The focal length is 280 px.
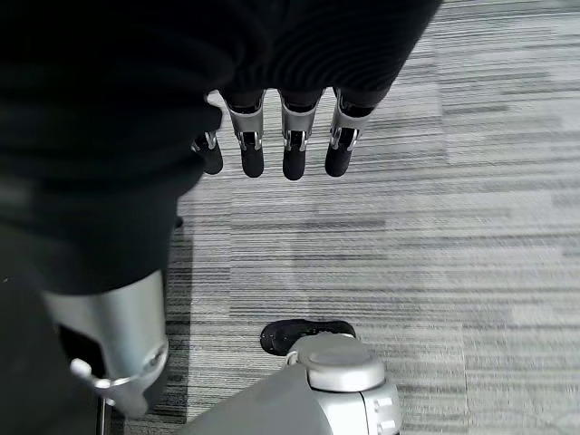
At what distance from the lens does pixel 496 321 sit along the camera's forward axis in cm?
52.6

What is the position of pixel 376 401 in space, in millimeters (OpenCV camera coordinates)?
(83, 139, 234)

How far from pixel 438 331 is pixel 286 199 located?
1.267ft

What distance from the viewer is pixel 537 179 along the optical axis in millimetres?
546

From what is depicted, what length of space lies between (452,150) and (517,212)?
0.166 metres

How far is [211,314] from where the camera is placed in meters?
0.608

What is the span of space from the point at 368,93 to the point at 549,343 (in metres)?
0.662

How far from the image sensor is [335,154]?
178 millimetres

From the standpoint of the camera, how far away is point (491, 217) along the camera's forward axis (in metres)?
0.549

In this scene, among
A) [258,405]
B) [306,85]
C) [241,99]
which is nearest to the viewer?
[306,85]

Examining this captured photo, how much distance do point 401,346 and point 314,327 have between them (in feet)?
0.550

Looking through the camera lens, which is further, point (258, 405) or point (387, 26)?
point (258, 405)

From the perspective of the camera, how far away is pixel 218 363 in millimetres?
593

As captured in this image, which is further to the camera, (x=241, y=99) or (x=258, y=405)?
(x=258, y=405)

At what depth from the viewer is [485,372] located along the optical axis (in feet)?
1.700

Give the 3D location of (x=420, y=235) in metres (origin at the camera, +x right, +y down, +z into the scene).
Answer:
(0.287, 0.008, 0.562)

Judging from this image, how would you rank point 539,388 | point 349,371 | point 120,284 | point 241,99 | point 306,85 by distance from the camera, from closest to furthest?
point 120,284
point 306,85
point 241,99
point 349,371
point 539,388

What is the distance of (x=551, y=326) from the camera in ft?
1.678

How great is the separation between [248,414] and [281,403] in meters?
0.026

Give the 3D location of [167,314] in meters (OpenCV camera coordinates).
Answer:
(-0.233, 0.182, 0.623)

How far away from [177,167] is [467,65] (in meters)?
0.756

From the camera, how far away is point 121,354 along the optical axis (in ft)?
0.231
